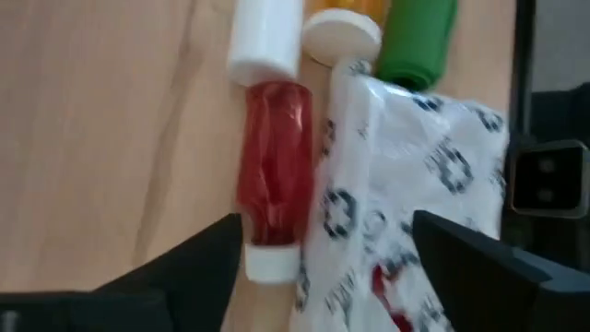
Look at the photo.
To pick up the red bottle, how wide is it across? Approximately 4.0 centimetres.
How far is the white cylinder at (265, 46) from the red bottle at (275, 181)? That's roughly 7.0 centimetres.
